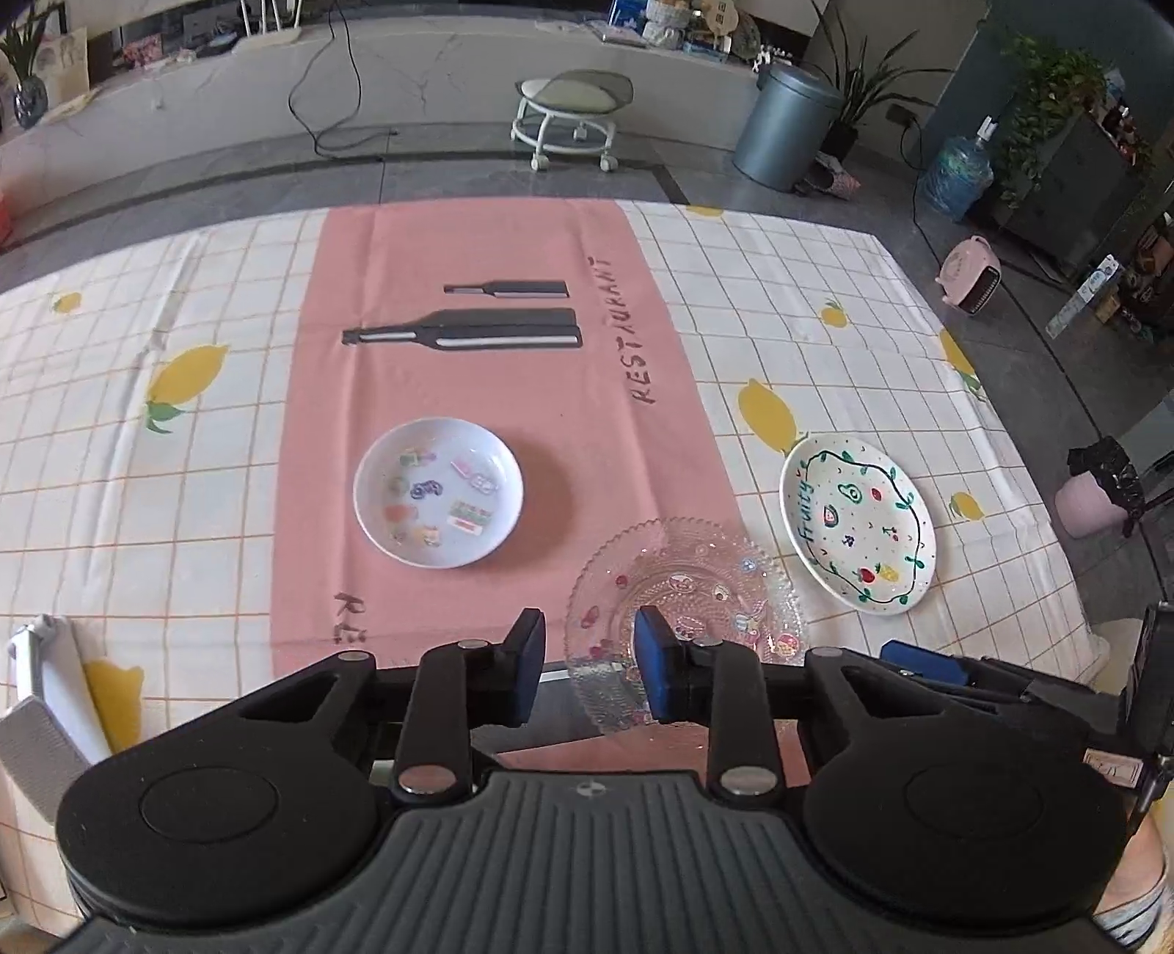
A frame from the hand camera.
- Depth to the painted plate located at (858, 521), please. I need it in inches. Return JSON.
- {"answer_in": 14.3}
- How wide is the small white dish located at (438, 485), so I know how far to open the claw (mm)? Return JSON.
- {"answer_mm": 97}
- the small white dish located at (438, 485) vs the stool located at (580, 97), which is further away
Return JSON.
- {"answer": "stool"}
